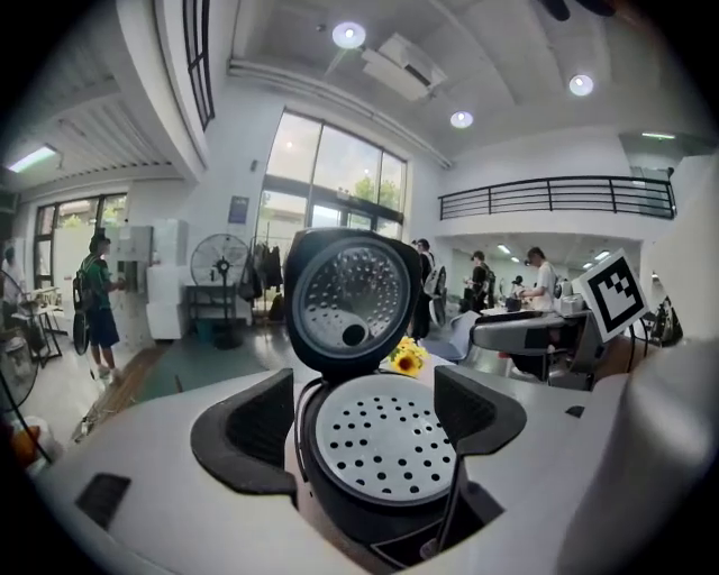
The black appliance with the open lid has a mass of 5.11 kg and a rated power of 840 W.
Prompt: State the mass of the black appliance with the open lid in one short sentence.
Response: The black appliance has a mass of 5.11 kg.

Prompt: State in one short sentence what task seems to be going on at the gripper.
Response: The gripper seems to be positioned around an open black appliance with a perforated plate, perhaps to handle it.

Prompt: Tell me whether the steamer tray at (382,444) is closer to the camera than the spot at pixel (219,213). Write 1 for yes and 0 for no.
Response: 1

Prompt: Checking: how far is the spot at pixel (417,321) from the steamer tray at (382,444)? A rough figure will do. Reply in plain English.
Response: Measured point to point, the spot at pixel (417,321) and the steamer tray at (382,444) are 2.3 m apart.

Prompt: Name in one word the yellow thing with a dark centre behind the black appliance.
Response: Sunflower

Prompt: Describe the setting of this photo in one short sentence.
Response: It is a bright, high-ceilinged indoor room with white walls, large windows and a railed balcony.

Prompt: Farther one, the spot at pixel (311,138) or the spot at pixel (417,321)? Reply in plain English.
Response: As for the spot at pixel (311,138) and the spot at pixel (417,321), the farther away is the spot at pixel (311,138).

